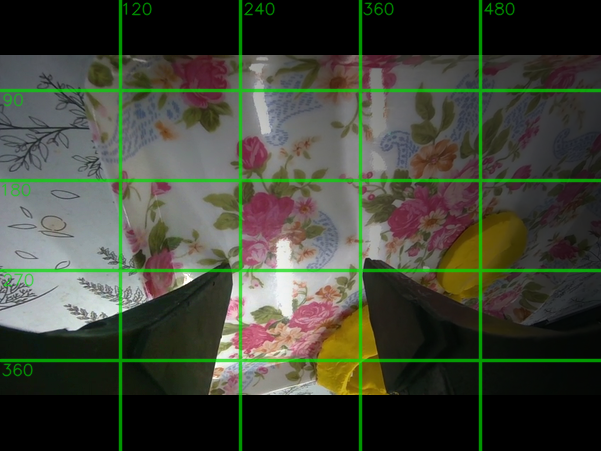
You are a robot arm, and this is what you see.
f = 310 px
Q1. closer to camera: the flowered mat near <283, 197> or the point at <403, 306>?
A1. The point at <403, 306>.

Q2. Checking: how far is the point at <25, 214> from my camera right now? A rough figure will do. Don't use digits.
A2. Eleven centimetres.

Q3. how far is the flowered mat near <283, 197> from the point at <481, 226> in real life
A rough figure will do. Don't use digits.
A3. Thirteen centimetres.

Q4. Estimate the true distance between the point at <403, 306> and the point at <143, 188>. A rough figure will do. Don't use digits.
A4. Ten centimetres.

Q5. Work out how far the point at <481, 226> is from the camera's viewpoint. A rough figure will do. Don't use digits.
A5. Eighteen centimetres.

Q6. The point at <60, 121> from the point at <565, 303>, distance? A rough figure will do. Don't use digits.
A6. Forty-four centimetres.

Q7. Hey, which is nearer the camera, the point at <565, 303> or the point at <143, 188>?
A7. The point at <143, 188>.

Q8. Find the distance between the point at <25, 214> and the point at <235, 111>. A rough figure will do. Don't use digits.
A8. Nine centimetres.

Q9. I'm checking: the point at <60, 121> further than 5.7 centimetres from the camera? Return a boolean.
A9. True

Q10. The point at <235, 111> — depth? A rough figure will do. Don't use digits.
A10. Eleven centimetres.

